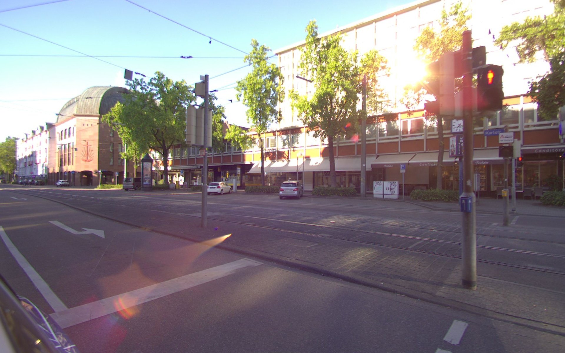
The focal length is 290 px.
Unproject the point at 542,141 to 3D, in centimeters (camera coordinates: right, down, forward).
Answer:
(1918, -242, 2129)

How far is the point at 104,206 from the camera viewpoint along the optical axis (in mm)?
16887

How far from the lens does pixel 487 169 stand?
25.0 metres

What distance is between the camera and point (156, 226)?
30.3ft

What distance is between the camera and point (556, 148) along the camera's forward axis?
20864mm

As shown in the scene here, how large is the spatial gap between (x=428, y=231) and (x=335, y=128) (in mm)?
17119

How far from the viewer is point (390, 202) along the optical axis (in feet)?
77.0

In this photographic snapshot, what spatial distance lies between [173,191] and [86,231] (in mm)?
38907

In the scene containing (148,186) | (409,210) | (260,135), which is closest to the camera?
(409,210)

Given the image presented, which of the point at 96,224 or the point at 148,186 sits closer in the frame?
the point at 96,224

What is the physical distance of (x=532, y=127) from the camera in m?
26.1

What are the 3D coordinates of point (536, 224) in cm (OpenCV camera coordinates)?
(1020, 187, 1159)

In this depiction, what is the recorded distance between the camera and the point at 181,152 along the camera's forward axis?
152ft

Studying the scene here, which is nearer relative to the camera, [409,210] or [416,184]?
[409,210]

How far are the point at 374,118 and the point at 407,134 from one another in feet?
20.8

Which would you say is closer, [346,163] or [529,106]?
[529,106]

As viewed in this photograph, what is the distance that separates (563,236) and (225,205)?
15.9 metres

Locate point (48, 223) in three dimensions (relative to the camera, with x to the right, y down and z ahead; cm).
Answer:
(-831, 168, 1063)

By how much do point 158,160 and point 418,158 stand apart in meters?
47.5

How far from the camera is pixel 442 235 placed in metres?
7.94

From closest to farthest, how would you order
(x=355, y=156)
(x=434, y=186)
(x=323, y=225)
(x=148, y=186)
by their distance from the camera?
(x=323, y=225) → (x=434, y=186) → (x=355, y=156) → (x=148, y=186)

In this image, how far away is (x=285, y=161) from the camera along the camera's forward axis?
37.3 metres

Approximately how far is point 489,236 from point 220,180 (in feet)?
142
